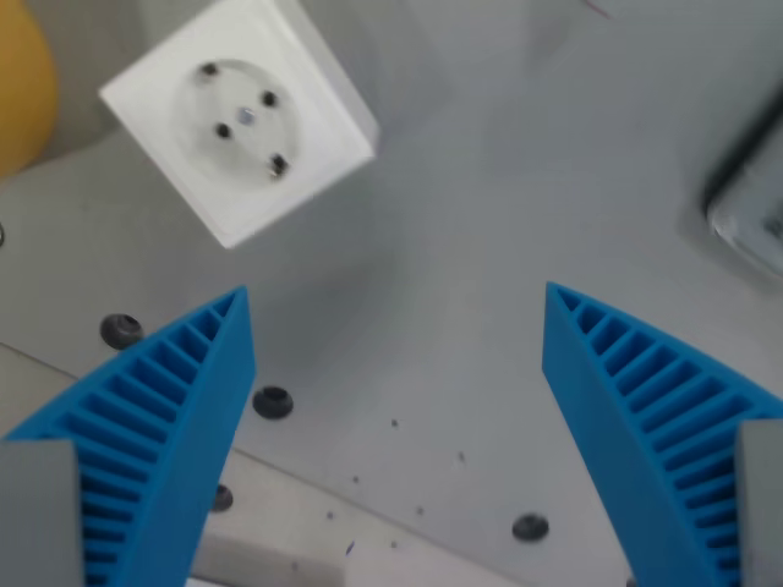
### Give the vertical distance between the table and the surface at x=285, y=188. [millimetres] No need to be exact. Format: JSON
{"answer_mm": 50}

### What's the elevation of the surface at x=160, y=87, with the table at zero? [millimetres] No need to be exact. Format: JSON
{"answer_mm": 48}

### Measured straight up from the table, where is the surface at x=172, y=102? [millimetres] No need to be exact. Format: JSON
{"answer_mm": 49}

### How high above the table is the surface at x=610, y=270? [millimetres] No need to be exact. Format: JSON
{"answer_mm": 0}

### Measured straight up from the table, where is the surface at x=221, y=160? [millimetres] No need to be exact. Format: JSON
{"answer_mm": 40}

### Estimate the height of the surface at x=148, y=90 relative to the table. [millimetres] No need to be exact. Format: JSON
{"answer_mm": 48}

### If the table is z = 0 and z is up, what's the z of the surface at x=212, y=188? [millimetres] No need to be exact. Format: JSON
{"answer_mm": 49}

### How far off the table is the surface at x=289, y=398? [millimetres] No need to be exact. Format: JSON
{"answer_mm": 0}

